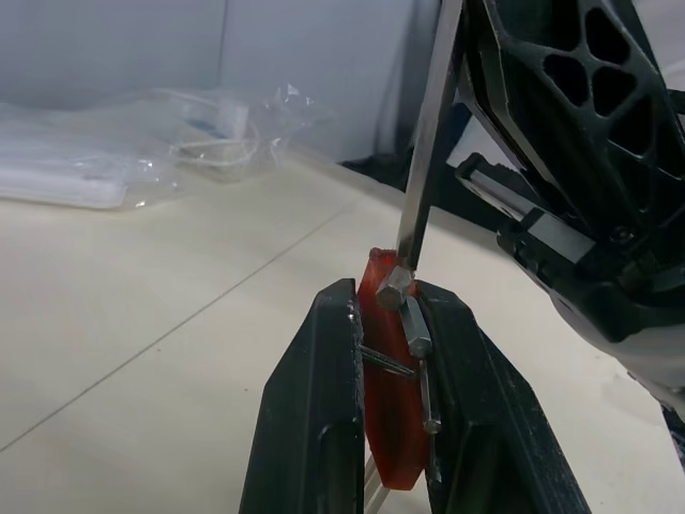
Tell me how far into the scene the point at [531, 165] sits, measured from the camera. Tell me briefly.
8.5 cm or so.

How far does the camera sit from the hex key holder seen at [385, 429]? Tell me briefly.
8.0 cm from the camera.

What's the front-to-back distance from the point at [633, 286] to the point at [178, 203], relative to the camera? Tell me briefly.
About 37.1 cm further away.

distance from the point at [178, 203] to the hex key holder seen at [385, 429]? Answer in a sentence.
It's about 43.0 cm.

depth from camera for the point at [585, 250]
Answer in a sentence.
The point at [585, 250] sits about 9.0 cm away.

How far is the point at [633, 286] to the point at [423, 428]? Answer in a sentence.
My estimate is 5.4 cm.

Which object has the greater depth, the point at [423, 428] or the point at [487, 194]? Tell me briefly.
The point at [487, 194].

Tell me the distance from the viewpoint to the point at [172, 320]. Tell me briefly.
Looks like 30.5 cm.

